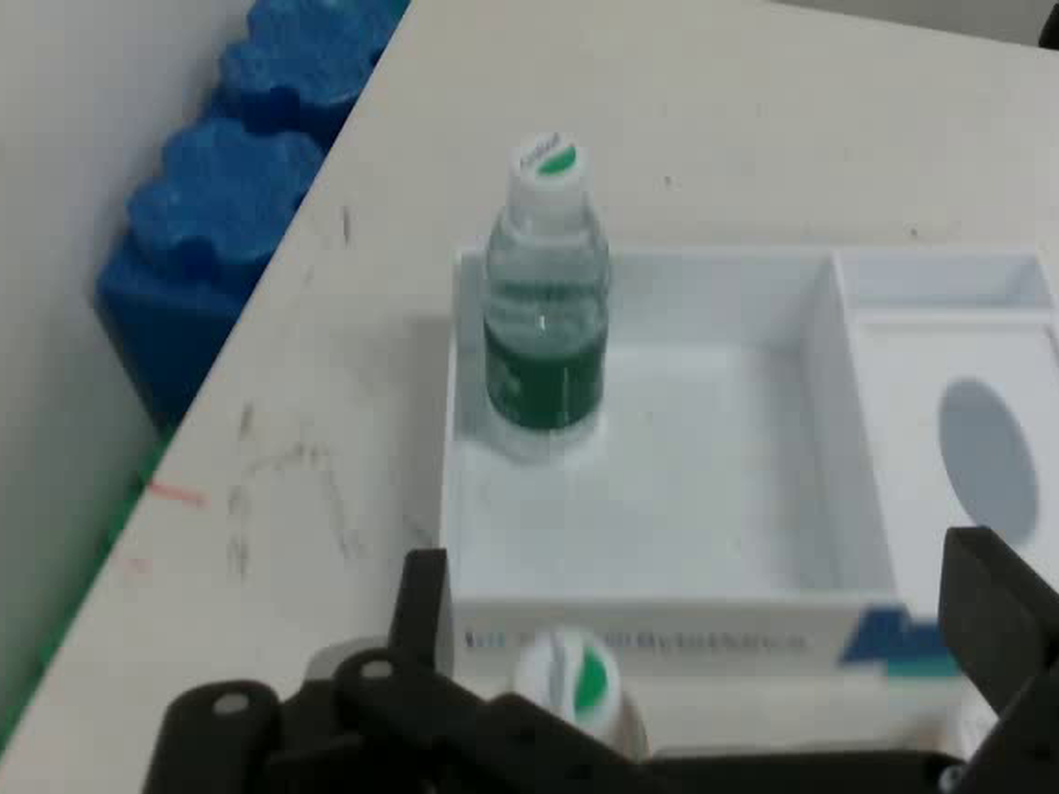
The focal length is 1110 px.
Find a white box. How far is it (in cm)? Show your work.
Location: (752, 513)
Edges: (767, 249), (767, 669)
Size in pixels = 669 − 249 = 420 px
Actual size ≈ 21.0 cm
Distance = focal length × actual size / size in pixels = 1110 × 21.0 / 420 = 55.5 cm
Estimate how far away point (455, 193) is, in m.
0.707
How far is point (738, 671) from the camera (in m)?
0.516
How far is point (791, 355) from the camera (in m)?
0.624
